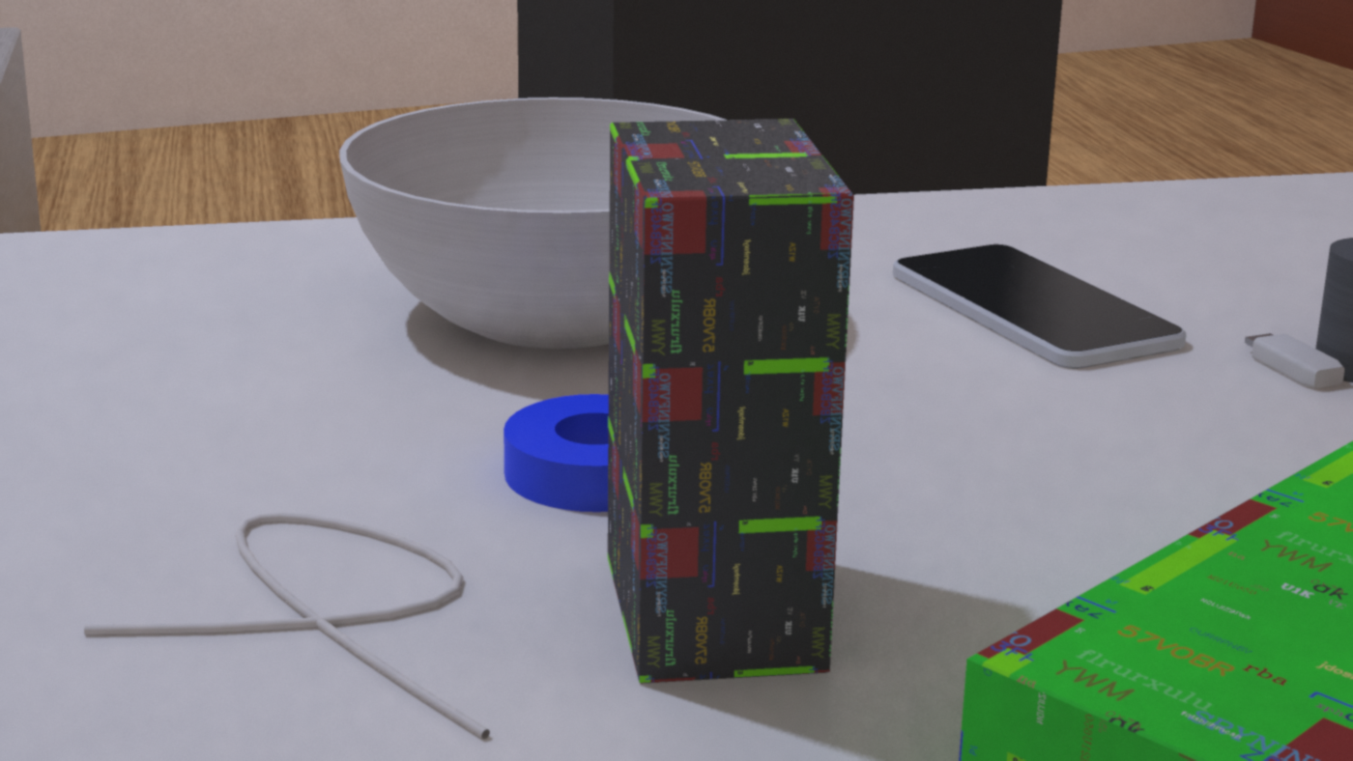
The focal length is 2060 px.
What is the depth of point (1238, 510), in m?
0.65
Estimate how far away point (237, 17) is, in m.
3.99
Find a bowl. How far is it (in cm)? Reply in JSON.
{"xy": [494, 249], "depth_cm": 86.2}
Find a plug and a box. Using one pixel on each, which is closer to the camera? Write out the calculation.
Plug: at (1296, 360), depth ≈ 90.6 cm
Box: at (725, 395), depth ≈ 62.1 cm
Comparison: 62.1 < 90.6
Answer: box
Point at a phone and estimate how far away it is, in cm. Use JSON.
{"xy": [1039, 306], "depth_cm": 97.2}
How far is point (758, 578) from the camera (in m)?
0.65
